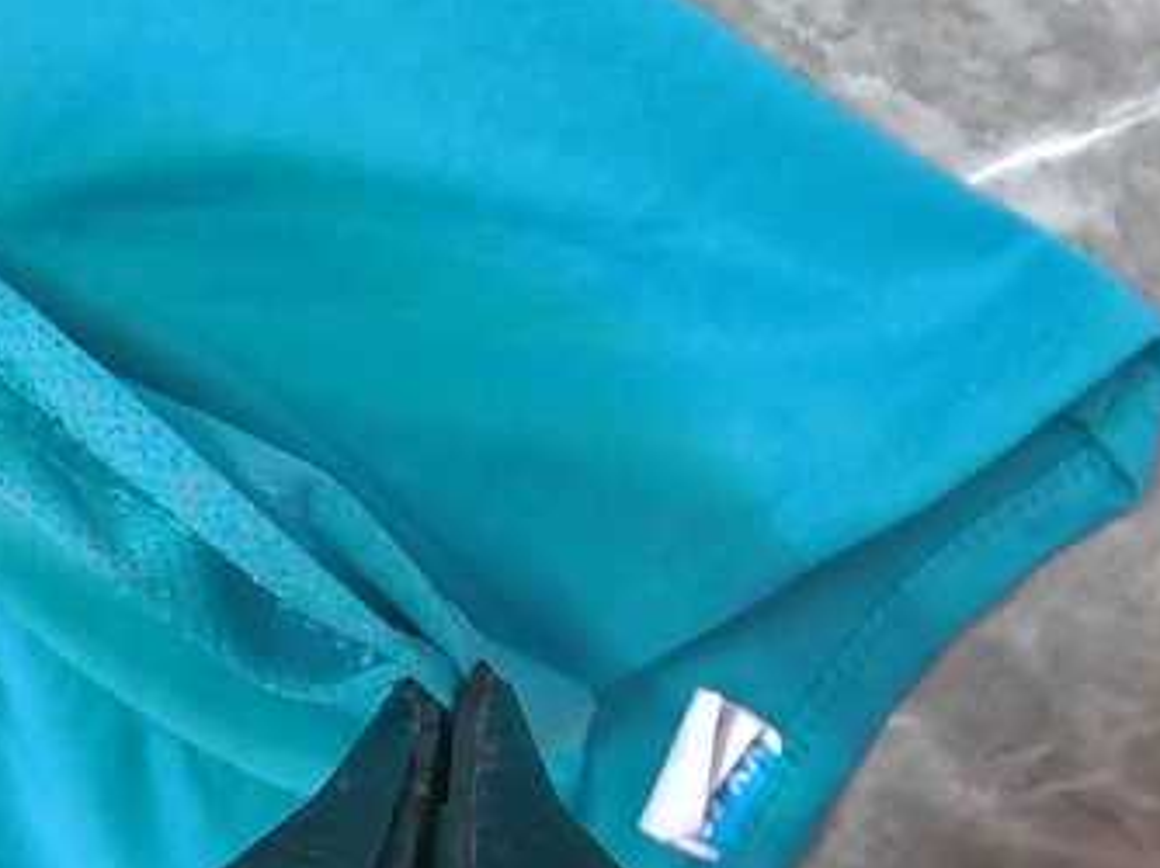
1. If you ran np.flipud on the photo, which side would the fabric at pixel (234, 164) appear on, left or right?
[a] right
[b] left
b
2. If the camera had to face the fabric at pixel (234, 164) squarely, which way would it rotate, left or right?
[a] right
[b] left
b
